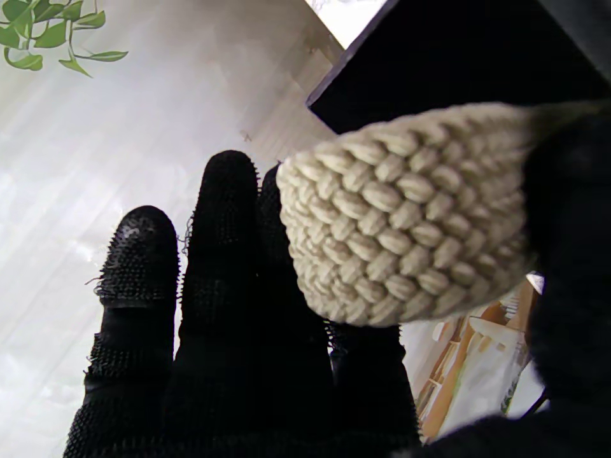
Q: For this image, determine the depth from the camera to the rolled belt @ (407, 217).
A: Approx. 71 mm
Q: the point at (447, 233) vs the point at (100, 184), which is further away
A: The point at (100, 184)
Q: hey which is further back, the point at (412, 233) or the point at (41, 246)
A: The point at (41, 246)
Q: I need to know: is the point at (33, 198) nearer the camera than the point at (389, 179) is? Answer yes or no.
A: No
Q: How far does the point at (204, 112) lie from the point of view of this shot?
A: Approx. 449 mm
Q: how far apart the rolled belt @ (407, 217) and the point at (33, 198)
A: Approx. 436 mm
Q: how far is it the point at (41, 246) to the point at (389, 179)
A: Approx. 441 mm
